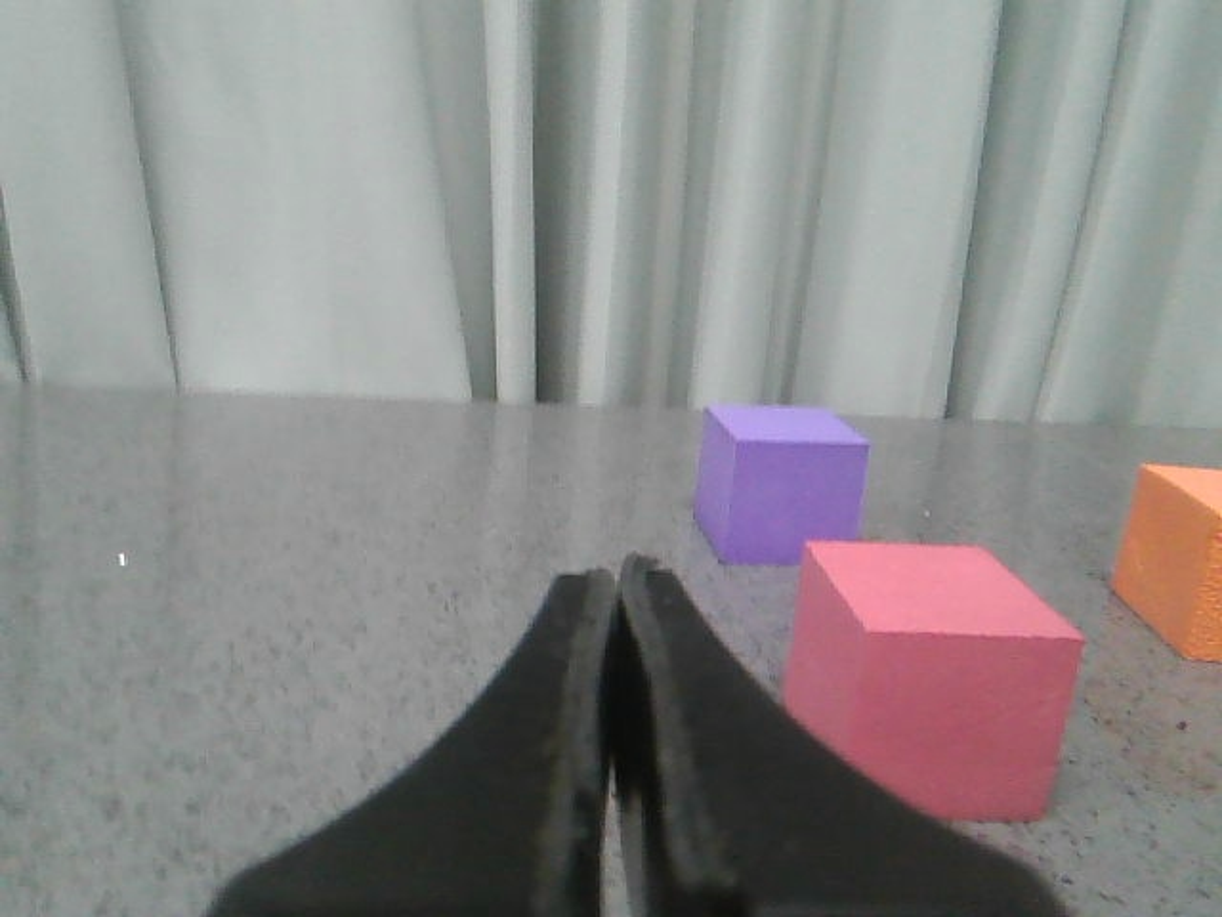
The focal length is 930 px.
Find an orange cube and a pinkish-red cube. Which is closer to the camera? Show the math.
Orange cube: at (1169, 562), depth: about 37.7 cm
Pinkish-red cube: at (930, 667), depth: about 24.6 cm
Depths: 24.6 < 37.7
Closer to the camera: pinkish-red cube
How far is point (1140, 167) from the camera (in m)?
0.665
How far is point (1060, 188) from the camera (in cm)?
65.9
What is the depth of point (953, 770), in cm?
25.6
